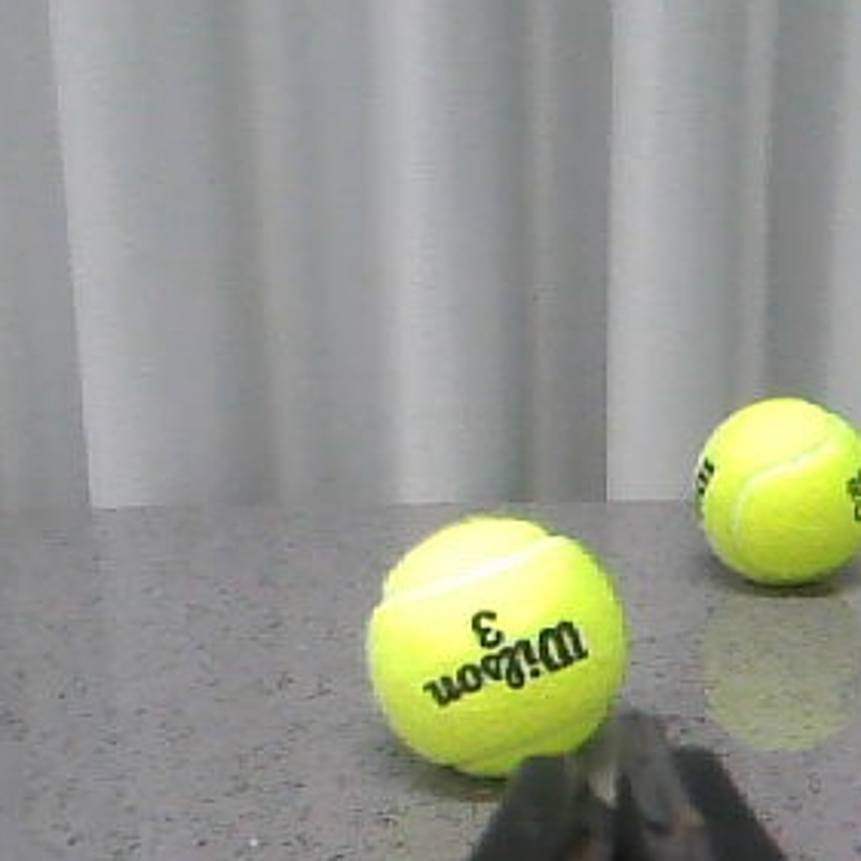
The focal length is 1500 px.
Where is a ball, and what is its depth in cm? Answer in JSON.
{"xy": [494, 623], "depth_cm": 37.2}
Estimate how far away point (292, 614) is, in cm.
53.2
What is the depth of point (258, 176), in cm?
67.0
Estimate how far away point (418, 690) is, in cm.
37.7
